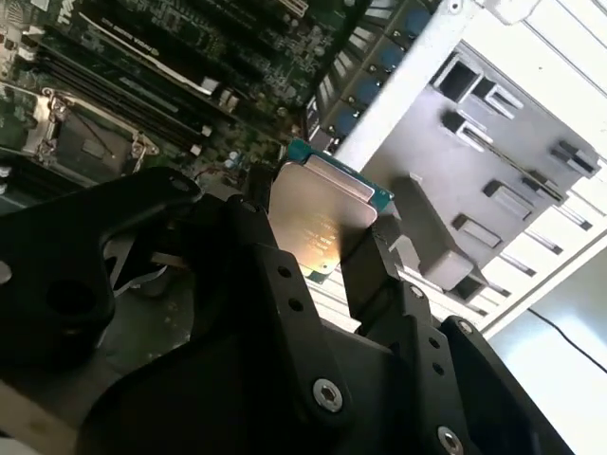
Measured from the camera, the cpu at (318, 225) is 14.6 centimeters away.
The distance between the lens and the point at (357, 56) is 23.3 centimeters.
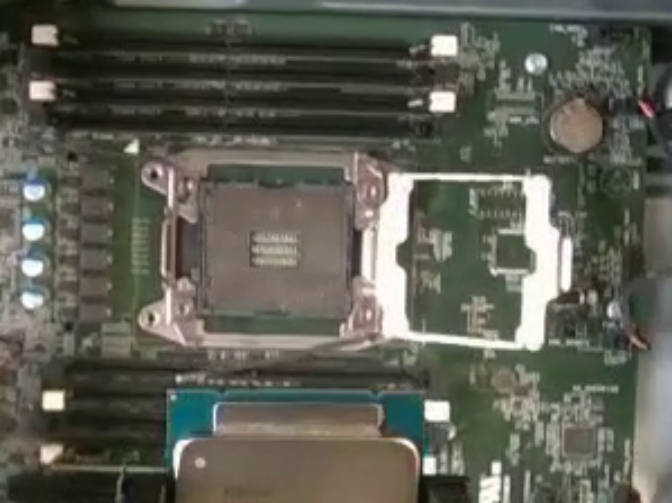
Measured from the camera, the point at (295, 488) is 15.5 centimeters away.
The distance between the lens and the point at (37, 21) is 31.9 centimeters.
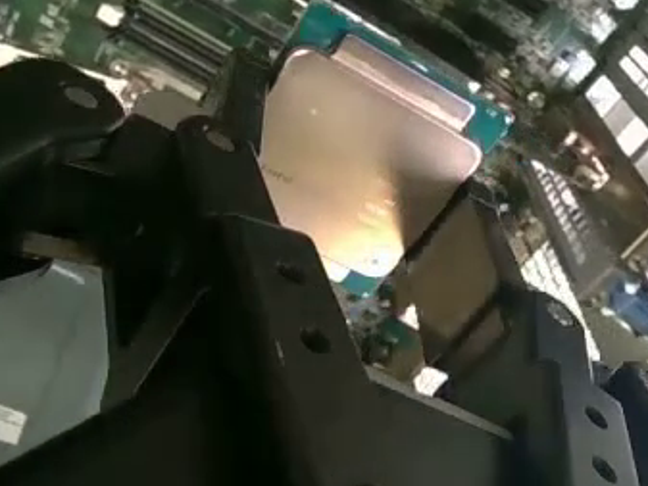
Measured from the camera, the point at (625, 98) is 32.5 centimeters away.
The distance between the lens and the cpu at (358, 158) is 14.4 centimeters.
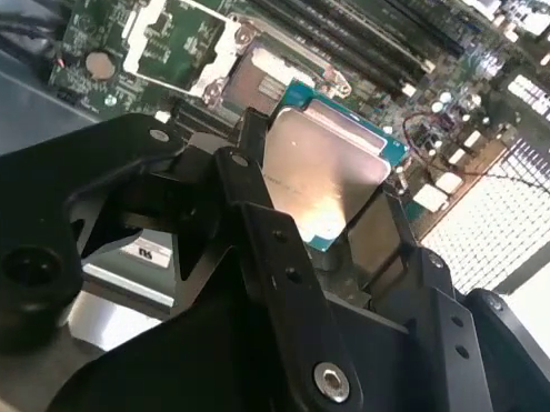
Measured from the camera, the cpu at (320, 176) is 14.3 centimeters away.
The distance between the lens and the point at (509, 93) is 30.0 centimeters.
